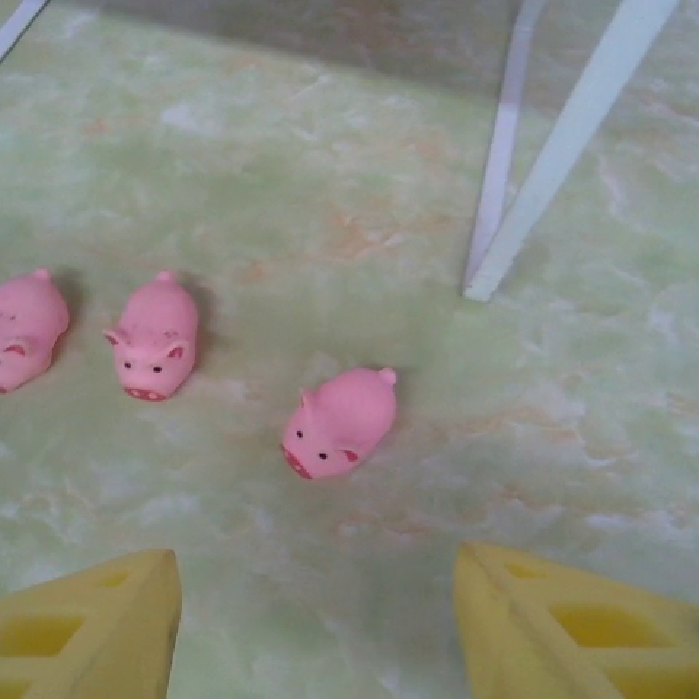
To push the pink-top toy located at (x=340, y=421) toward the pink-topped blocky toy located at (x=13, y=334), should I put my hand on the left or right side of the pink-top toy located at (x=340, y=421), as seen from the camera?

right

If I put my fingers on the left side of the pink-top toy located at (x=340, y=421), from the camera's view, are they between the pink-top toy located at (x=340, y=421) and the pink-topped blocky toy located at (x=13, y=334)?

yes

